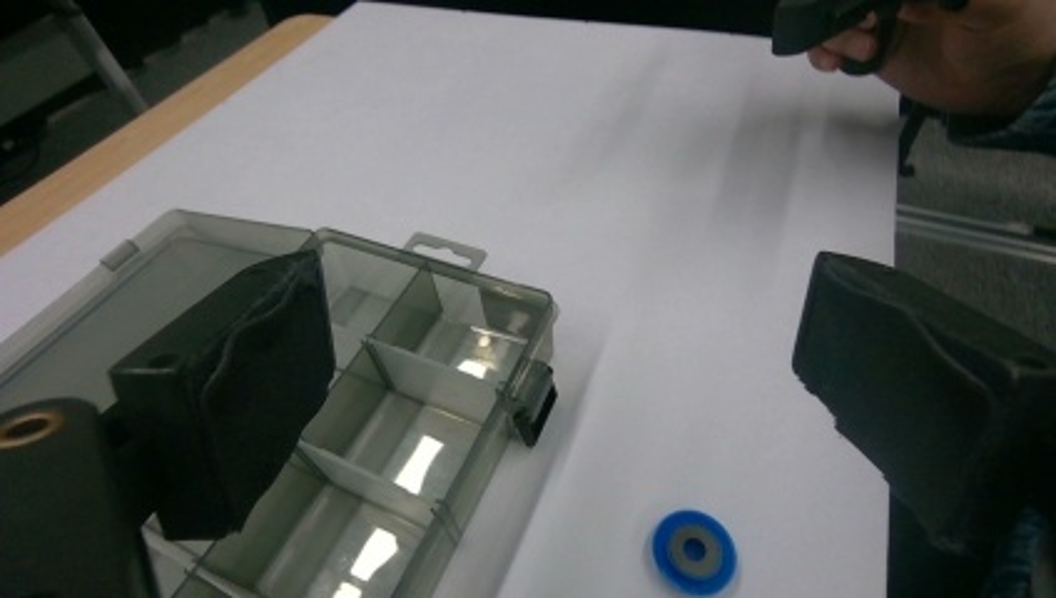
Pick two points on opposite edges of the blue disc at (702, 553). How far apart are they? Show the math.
Physical size ≈ 2.9 cm
Opposite edges: (653, 553), (735, 553)
Size in pixels = 735 − 653 = 82 px
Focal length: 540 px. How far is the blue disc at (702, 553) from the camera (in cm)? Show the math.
Depth = focal length × physical size ÷ size in pixels = 540 × 2.9 ÷ 82 = 19.1 cm
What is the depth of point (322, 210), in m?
0.350
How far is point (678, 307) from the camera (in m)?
0.275
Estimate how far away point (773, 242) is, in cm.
29.8
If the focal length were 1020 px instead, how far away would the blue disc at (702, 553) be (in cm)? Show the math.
Depth = focal length × physical size ÷ size in pixels = 1020 × 2.9 ÷ 82 = 36.1 cm
